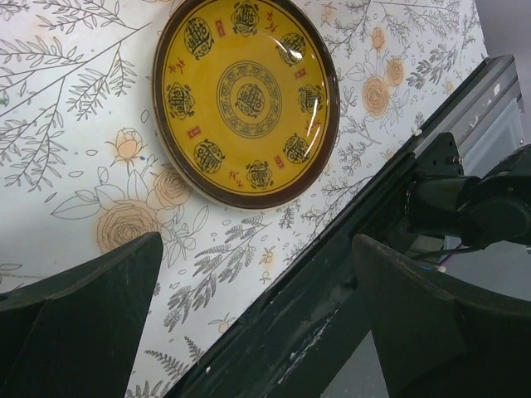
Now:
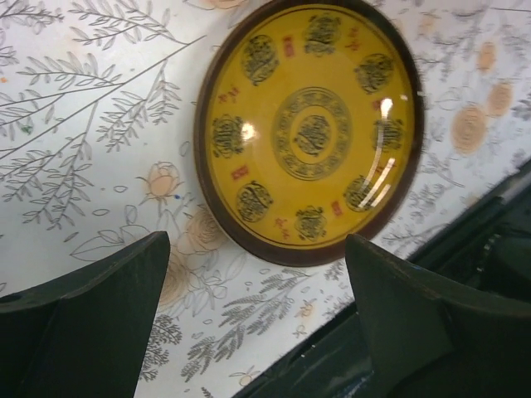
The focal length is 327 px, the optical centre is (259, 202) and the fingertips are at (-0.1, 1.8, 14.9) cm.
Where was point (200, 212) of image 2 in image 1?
[164, 170]
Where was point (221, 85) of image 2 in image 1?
[170, 58]
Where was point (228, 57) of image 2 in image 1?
[173, 34]
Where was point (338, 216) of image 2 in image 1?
[281, 168]
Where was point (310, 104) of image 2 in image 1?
[244, 74]
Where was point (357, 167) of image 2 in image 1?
[290, 126]
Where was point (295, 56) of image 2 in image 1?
[227, 36]
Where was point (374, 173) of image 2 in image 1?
[305, 131]
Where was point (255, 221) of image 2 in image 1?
[212, 173]
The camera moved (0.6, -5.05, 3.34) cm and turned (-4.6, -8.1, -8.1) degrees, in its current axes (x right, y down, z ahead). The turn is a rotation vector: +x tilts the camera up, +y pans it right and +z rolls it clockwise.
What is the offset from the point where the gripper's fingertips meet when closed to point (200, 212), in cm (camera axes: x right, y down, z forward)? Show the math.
Same point in image 1: (164, 170)
Lens distortion: small
With the camera's turn undone = (164, 170) rotated by (4.6, 8.1, 8.1) degrees = (219, 135)
Disparity in y = 135 - 212 = -77 px
Pixels from centre = 135 - 202 = -67 px
Depth = (focal length * move down - pixels from centre * move ahead) / disparity = (327 * (-5.05) - (-67) * 3.34) / (-77) = (-1651.35 - (-223.78)) / (-77) = -1427.57 / (-77) = 18.5 cm
Right of the camera = (x - centre x) * depth / focal length = (200 - 259) * 18.5 / 327 = -3.3 cm
Down from the camera = (y - centre y) * depth / focal length = (212 - 202) * 18.5 / 327 = 0.6 cm
Offset = (right, down, depth) - fingertips = (-3.3, 0.6, 18.5) - (-0.1, 1.8, 14.9) = (-3.2, -1.2, 3.6) cm
Between the fingers? no
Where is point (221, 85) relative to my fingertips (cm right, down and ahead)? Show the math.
Same point in image 1: (170, 58)
Lens distortion: small
With the camera's turn undone = (170, 58) rotated by (4.6, 8.1, 8.1) degrees = (239, 21)
Disparity in y = 21 - 85 = -64 px
Pixels from centre = 21 - 202 = -181 px
Depth = (focal length * move down - pixels from centre * move ahead) / disparity = (327 * (-5.05) - (-181) * 3.34) / (-64) = (-1651.35 - (-604.54)) / (-64) = -1046.81 / (-64) = 16.4 cm
Right of the camera = (x - centre x) * depth / focal length = (221 - 259) * 16.4 / 327 = -1.9 cm
Down from the camera = (y - centre y) * depth / focal length = (85 - 202) * 16.4 / 327 = -5.9 cm
Offset = (right, down, depth) - fingertips = (-1.9, -5.9, 16.4) - (-0.1, 1.8, 14.9) = (-1.8, -7.7, 1.5) cm
Between the fingers? no
